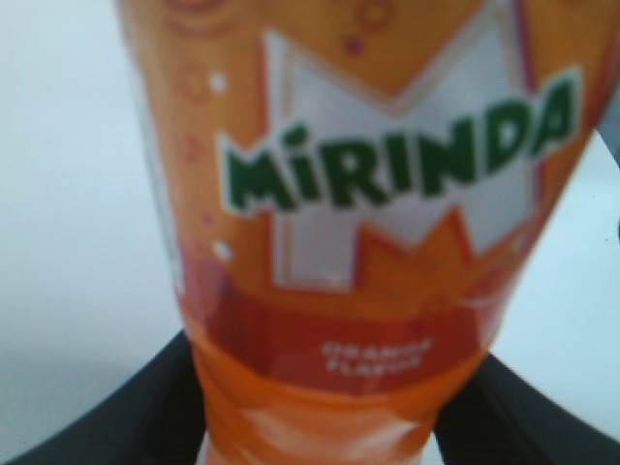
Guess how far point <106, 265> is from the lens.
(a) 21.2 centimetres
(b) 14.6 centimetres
(a)
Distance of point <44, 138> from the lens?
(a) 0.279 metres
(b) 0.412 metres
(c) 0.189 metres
(a)
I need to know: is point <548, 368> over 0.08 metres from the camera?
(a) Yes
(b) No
(a)
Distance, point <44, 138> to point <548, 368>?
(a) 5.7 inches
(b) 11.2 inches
(b)
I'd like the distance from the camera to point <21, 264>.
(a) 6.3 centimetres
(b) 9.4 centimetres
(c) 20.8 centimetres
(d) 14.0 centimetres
(c)
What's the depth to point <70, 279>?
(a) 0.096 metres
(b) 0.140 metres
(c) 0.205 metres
(c)
